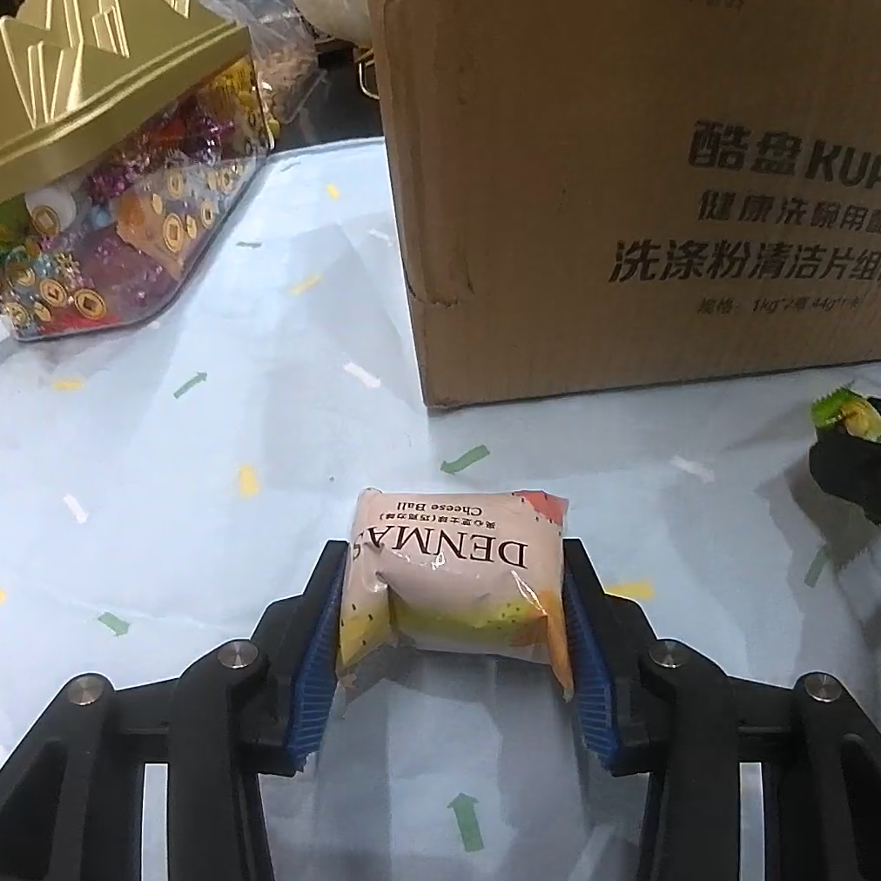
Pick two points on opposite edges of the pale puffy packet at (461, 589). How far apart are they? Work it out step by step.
Actual size ≈ 4.1 cm
Opposite edges: (343, 585), (560, 594)
Apparent size = √((560 - 343)² + (594 - 585)²) = 217 px
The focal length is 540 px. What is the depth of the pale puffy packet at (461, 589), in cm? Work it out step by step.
Distance from the camera = focal length · actual size / apparent size = 540 · 4.1 / 217 = 10.2 cm
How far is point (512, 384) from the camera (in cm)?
16.2
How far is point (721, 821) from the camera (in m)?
0.043
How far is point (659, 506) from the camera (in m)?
0.145
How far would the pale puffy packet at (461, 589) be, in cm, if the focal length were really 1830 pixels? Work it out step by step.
Distance from the camera = focal length · actual size / apparent size = 1830 · 4.1 / 217 = 34.6 cm
